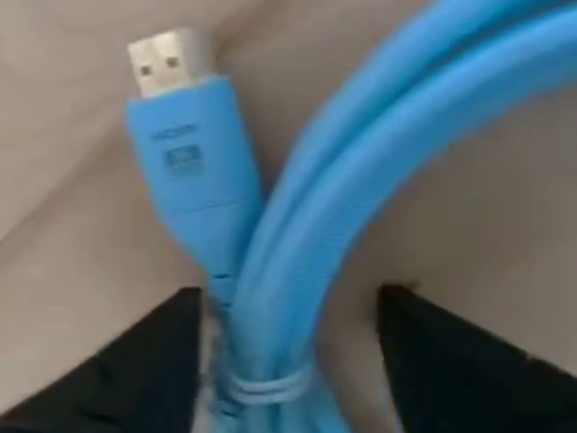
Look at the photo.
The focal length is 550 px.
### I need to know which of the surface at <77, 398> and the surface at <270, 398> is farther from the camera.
surface at <270, 398>

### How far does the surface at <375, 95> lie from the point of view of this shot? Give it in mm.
77

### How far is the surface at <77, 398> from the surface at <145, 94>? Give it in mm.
45

